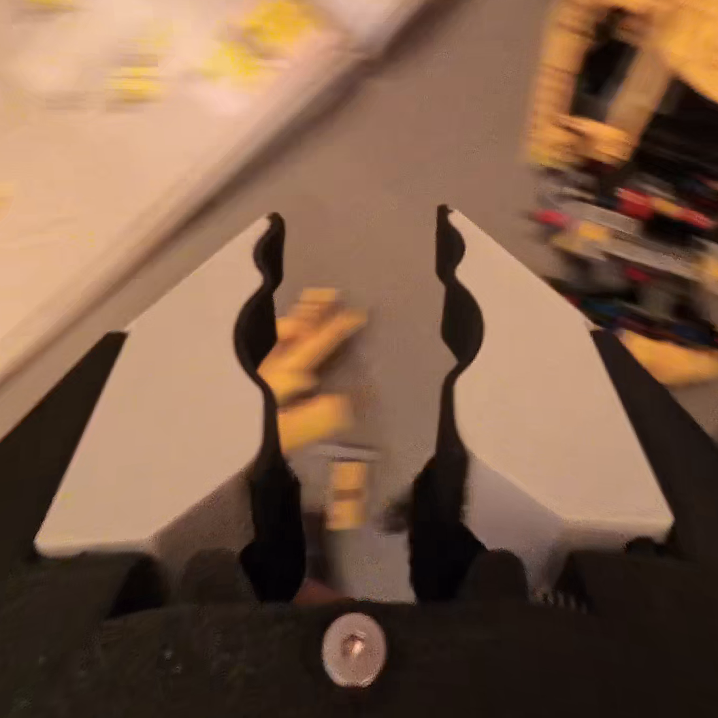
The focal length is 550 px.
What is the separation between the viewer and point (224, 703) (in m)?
0.052

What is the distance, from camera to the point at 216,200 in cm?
23.2

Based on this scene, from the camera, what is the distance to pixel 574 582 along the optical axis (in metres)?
0.068

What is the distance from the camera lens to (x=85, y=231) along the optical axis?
21.7 cm

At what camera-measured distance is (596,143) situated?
0.734 feet

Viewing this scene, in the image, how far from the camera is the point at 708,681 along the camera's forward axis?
56mm

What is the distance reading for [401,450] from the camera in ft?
0.776
